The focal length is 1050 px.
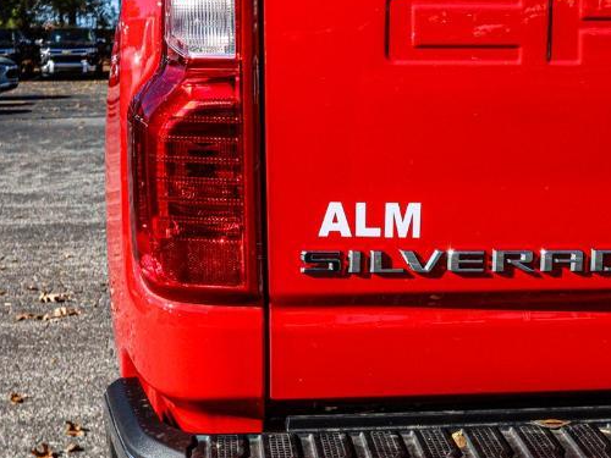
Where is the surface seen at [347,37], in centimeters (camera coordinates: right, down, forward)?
(7, -32, 172)

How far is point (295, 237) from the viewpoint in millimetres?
1801

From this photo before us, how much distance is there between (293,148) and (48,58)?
1336 inches

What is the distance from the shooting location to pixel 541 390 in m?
1.90

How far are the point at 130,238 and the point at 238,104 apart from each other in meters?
0.37

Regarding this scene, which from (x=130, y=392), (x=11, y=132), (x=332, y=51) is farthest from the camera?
(x=11, y=132)

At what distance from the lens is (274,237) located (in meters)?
1.80

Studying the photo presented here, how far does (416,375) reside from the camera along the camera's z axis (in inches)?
73.5

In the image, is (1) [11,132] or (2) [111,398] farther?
(1) [11,132]

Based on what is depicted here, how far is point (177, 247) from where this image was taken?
6.12 feet

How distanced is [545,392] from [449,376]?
0.19 m

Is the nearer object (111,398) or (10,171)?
(111,398)

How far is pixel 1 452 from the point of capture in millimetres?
4073

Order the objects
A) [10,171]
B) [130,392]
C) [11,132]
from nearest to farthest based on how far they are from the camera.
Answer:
1. [130,392]
2. [10,171]
3. [11,132]

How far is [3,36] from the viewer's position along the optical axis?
3478cm

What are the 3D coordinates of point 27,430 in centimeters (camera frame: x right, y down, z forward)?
(-111, 80, 428)

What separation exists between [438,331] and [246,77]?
1.82 ft

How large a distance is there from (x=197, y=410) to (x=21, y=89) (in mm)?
29072

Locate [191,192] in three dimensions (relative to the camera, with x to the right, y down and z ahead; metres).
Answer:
(-0.20, -0.06, 1.83)

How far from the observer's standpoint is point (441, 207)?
5.84 feet

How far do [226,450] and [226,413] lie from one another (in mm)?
120

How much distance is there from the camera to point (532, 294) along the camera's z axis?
184 centimetres

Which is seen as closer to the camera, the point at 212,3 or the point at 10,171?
the point at 212,3
